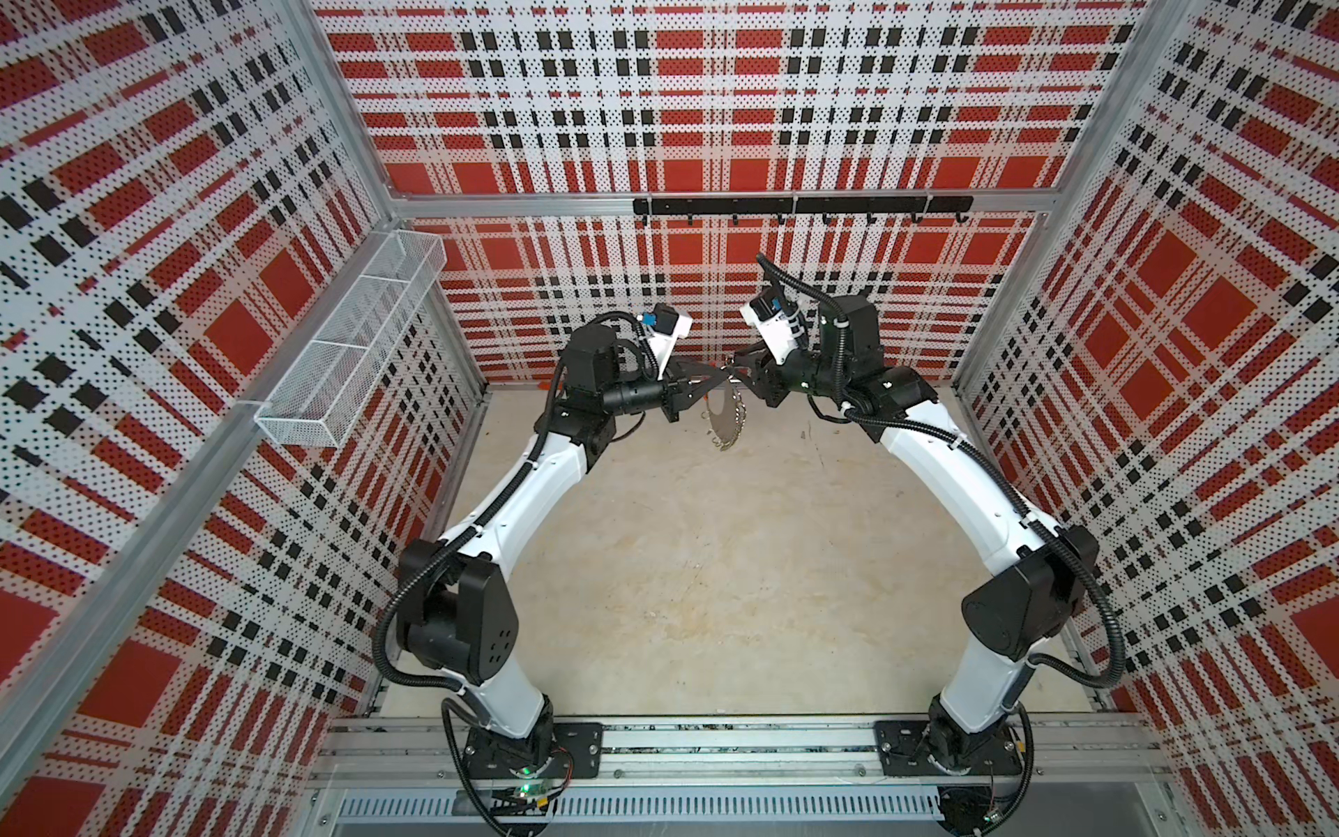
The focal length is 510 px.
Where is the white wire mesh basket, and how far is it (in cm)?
(318, 403), 69.8 cm
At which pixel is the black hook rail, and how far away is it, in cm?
(918, 206), 90.4 cm
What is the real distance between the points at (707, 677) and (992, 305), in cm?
95.8
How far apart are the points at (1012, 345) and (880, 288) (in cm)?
30.6
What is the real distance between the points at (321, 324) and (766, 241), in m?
0.765
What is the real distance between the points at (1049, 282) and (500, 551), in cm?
106.7
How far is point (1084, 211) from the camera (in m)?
0.893
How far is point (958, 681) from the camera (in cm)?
61.8
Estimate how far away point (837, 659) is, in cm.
84.1
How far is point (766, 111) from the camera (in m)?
0.824
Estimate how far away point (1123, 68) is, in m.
0.770
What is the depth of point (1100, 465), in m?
0.854
